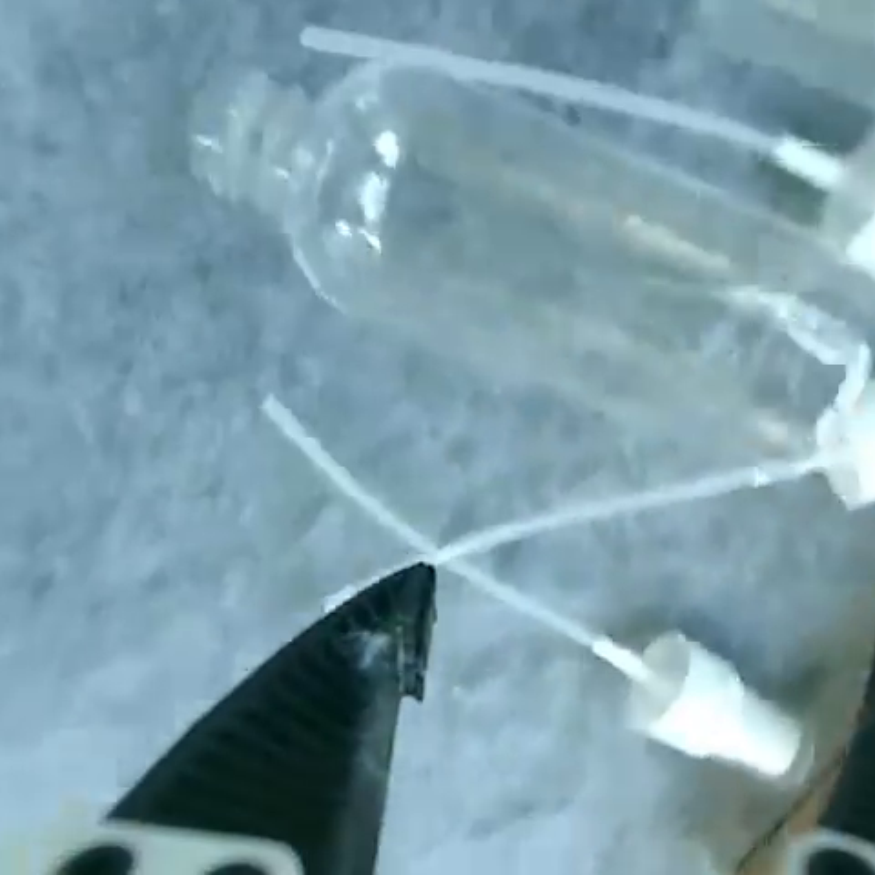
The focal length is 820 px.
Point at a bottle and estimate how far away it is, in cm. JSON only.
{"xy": [445, 210], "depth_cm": 15.6}
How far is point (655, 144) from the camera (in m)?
0.15
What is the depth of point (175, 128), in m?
0.15
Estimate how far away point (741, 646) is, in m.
0.20
